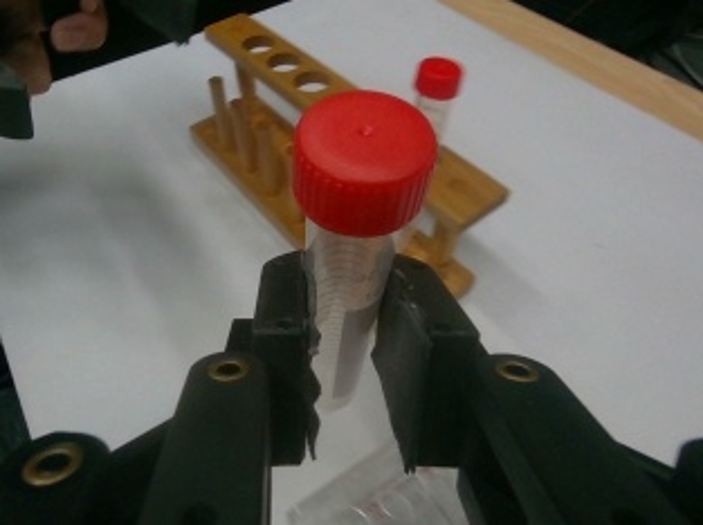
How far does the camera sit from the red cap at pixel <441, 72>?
21.6 centimeters
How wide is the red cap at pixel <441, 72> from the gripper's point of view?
1.8 centimeters
